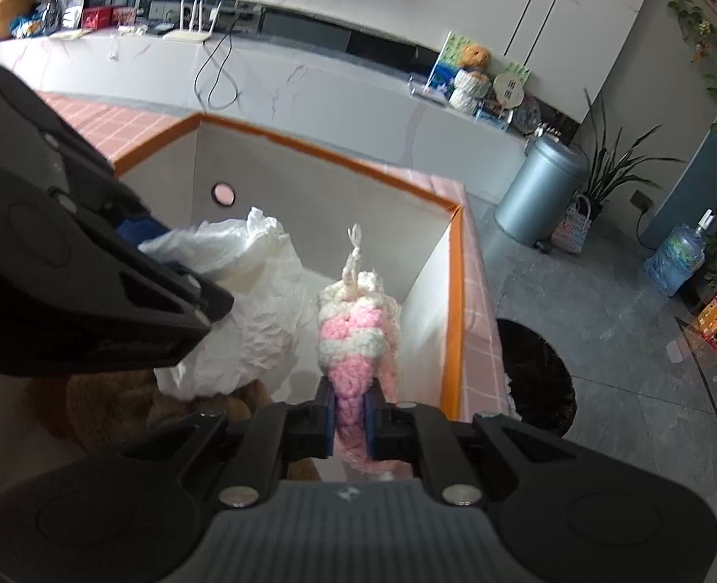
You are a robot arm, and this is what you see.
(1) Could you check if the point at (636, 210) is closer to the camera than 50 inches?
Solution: no
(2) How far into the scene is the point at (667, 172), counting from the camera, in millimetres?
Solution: Its depth is about 1491 millimetres.
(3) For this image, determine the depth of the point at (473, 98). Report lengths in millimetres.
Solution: Depth: 1344 millimetres.
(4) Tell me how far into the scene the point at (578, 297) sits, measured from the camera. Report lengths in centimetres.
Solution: Maybe 128.5 centimetres.
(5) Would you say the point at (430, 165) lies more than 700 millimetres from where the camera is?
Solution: yes
